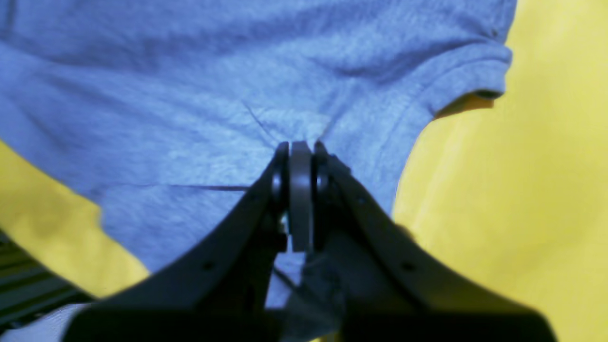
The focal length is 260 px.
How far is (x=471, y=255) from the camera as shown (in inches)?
6.74

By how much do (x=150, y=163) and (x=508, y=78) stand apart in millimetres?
259

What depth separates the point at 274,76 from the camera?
0.189 metres

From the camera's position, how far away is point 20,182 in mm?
200

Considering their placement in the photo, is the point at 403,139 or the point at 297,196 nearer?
the point at 297,196

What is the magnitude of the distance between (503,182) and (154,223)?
239mm

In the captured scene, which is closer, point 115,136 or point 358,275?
point 358,275

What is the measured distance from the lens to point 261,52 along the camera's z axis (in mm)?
190

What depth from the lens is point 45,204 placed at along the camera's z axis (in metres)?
0.197

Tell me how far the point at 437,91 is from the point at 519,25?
8.3 cm

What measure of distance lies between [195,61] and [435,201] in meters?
0.200

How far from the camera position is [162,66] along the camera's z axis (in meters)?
0.196

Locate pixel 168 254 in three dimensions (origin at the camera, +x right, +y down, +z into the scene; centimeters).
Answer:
(-9.6, 5.9, 18.4)

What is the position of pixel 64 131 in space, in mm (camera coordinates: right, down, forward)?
(-179, -29, 192)

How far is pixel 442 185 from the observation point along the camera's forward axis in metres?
0.176

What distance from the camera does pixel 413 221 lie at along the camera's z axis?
17.7cm
